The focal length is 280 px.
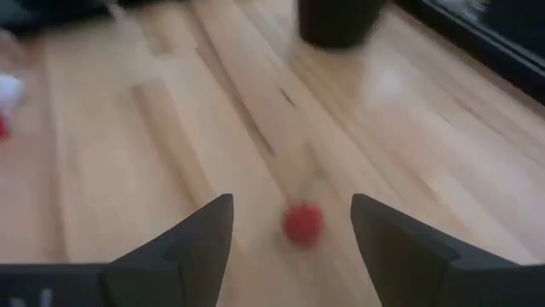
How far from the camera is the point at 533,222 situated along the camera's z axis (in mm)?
186

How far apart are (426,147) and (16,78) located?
0.354 m

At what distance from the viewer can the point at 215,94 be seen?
0.796ft

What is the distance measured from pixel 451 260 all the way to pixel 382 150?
0.166 m

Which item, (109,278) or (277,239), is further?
(277,239)

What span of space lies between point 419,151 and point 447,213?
0.052 m

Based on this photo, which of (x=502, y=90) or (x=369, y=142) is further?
(x=502, y=90)

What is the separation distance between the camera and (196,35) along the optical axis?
11.45 inches

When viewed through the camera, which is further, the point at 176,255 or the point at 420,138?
the point at 420,138

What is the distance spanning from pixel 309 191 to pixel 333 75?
0.417ft

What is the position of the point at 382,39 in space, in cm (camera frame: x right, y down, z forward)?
(12.3, -12.7, 30.1)

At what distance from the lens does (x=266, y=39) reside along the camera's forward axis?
0.291 meters

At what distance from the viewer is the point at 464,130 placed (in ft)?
0.756

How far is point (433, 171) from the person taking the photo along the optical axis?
20.5 centimetres

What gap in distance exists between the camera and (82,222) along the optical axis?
0.573 ft

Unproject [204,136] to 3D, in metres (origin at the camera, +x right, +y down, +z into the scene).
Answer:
(-0.052, -0.016, 0.217)

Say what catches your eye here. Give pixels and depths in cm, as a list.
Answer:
- red fruit [302,223]: 17.0 cm

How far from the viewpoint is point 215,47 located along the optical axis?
280 millimetres
